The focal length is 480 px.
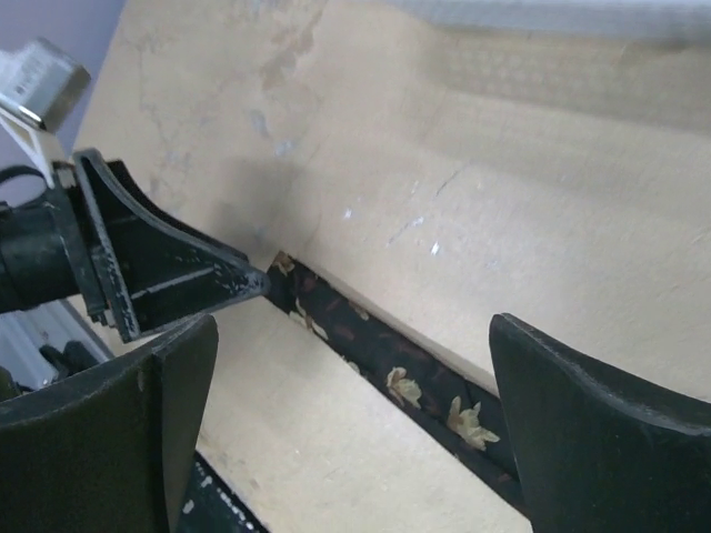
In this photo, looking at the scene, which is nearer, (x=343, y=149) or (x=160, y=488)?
(x=160, y=488)

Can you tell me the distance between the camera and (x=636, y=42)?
0.813 ft

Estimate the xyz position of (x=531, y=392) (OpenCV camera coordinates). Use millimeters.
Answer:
(41, 29, 111)

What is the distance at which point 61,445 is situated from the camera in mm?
69

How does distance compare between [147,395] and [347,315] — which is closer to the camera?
[147,395]

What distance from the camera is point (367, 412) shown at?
0.31m

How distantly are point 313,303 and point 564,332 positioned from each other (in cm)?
15.5

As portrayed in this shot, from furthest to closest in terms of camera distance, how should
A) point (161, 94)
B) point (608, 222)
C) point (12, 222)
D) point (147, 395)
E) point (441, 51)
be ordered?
point (161, 94) → point (441, 51) → point (12, 222) → point (608, 222) → point (147, 395)

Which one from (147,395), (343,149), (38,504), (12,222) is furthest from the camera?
(343,149)

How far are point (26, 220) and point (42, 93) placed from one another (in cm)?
6.9

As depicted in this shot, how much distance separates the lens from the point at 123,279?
0.26 meters

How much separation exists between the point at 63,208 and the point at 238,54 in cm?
23.4

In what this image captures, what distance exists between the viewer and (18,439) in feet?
0.20

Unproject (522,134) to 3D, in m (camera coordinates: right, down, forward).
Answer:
(0.095, -0.075, 0.275)

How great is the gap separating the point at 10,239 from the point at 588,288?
31.0cm

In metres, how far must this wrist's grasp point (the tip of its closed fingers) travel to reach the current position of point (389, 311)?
0.16

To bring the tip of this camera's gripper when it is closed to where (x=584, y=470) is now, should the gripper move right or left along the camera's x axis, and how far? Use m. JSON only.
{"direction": "right", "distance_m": 0.042}

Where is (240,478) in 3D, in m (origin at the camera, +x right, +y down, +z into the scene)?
(-0.087, 0.159, 0.360)

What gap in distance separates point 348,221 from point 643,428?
0.905 feet

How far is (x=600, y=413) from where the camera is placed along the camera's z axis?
0.08 m

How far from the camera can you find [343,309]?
1.025 feet

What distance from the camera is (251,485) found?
35.2 cm

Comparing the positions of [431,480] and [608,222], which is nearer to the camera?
[608,222]

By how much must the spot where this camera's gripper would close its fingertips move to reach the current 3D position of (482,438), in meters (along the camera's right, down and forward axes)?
(0.068, 0.073, 0.104)

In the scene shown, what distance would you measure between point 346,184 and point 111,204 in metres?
0.15

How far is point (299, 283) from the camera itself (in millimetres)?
330

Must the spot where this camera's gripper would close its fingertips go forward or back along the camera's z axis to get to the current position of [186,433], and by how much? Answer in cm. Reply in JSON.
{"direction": "back", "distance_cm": 3.1}
